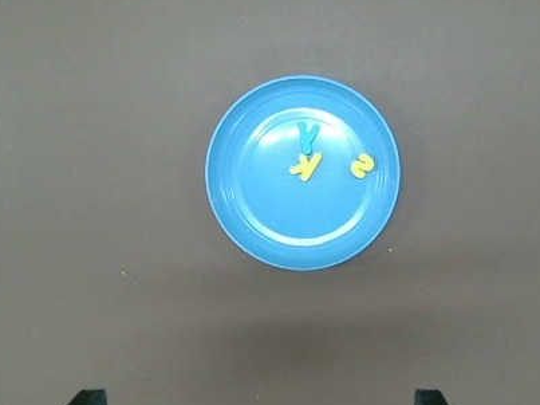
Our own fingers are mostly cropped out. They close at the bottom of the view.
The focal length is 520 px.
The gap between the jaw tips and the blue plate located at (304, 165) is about 38.8 cm.
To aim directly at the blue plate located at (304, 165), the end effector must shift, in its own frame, up.
